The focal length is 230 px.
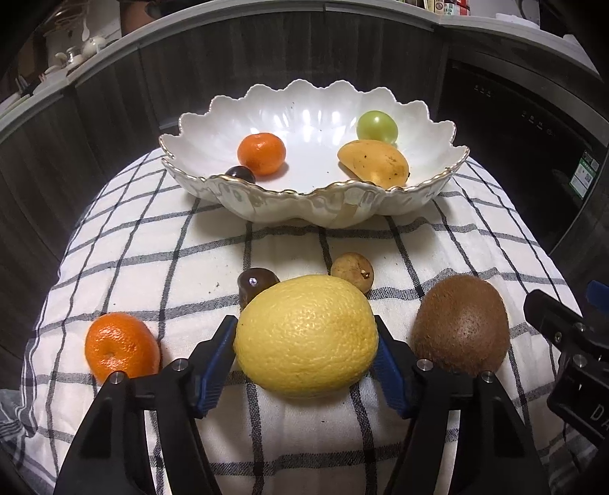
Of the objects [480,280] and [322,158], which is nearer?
[480,280]

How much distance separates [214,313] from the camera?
5.36 inches

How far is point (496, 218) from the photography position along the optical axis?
0.19 m

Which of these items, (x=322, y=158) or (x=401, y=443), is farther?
(x=322, y=158)

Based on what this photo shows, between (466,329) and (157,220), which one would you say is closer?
(466,329)

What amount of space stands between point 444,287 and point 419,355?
0.118 ft

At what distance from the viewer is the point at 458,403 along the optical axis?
0.06 metres

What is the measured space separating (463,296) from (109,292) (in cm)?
24.0

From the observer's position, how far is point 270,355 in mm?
77

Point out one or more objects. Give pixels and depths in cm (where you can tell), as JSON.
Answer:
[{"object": "green plum", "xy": [376, 126], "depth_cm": 21.2}, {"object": "yellow mango", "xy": [375, 162], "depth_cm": 17.1}, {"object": "white scalloped bowl", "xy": [267, 202], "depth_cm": 12.0}, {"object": "checked cloth", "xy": [152, 243], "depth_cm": 17.4}, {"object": "dark grape", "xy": [240, 174]}, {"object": "dark date-like fruit", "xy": [253, 284], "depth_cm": 12.3}]

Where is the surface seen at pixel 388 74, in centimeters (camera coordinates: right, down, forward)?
(27.7, -58.5, 53.9)

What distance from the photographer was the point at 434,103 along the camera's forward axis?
0.58 metres

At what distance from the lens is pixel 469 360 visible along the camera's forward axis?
2.91 inches

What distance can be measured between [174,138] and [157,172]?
108 mm

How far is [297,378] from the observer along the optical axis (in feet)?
0.24

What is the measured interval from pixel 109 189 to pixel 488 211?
0.50m

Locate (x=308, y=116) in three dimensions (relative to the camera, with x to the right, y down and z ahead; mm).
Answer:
(9, -199, 286)

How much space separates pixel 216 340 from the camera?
88 mm
